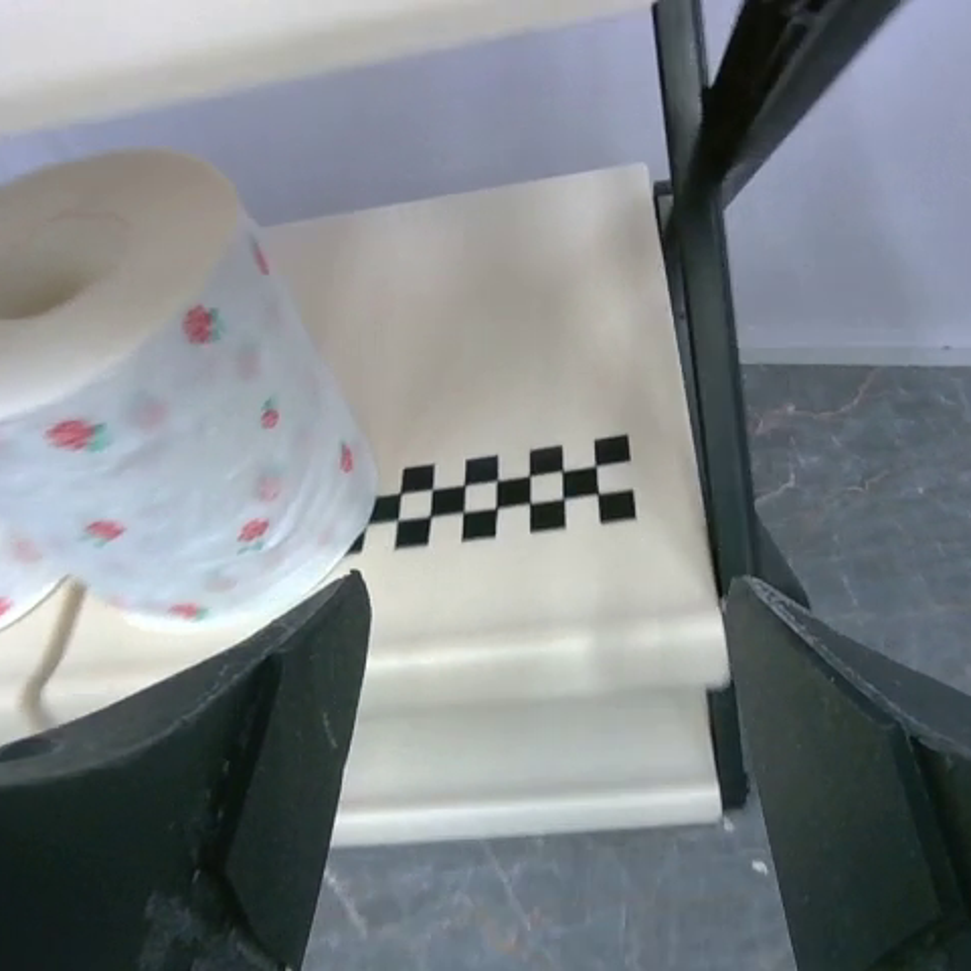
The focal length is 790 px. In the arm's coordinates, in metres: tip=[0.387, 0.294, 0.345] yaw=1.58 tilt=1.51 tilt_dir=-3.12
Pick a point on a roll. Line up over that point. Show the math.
Roll: at (126, 393)
Going straight down, the gripper lands at: (669, 899)
Offset right in the picture ≈ -0.099 m
Offset up in the picture ≈ 0.058 m
Picture right, in the arm's axes = (cos(yaw), sin(yaw)) = (cos(1.58), sin(1.58)) = (-0.009, 1.000)
Picture up, in the arm's axes = (-sin(yaw), cos(yaw)) = (-1.000, -0.009)
Move = offset right × picture right + offset up × picture up = -0.099 × (-0.009, 1.000) + 0.058 × (-1.000, -0.009) = (-0.057, -0.100) m
New position = tip + move = (0.387, 0.294) + (-0.057, -0.100) = (0.330, 0.194) m
Distance to move = √((-0.057)² + (-0.100)²) = 0.115 m
Lined up already (within 0.02 m)? 0.115 ≥ 0.02, so no
